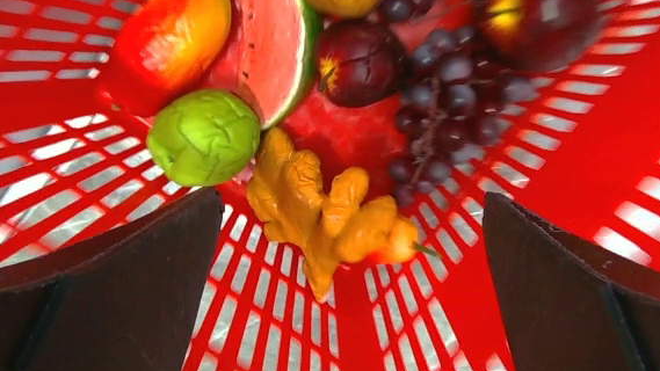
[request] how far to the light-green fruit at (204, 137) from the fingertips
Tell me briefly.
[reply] 17.6 cm away.
